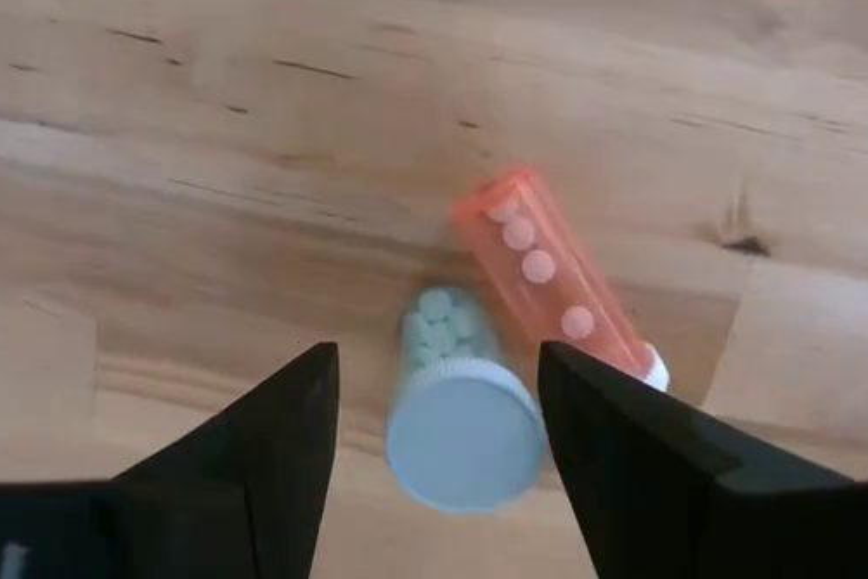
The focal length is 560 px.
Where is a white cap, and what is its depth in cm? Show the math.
Position in the image: (465, 430)
Opposite edges: (387, 435), (543, 435)
Size in the image = 543 − 387 = 156 px
True size ≈ 2.8 cm
Depth = focal length × true size ÷ size in the image = 560 × 2.8 ÷ 156 = 10.1 cm
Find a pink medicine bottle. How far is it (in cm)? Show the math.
Position in the image: (515, 233)
Opposite edges: (520, 322), (598, 270)
Size in the image = √((598 − 520)² + (322 − 270)²) = 94 px
True size ≈ 2.4 cm
Depth = focal length × true size ÷ size in the image = 560 × 2.4 ÷ 94 = 14.3 cm
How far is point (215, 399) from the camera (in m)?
0.162
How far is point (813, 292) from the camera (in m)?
0.146
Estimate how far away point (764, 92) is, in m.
0.136
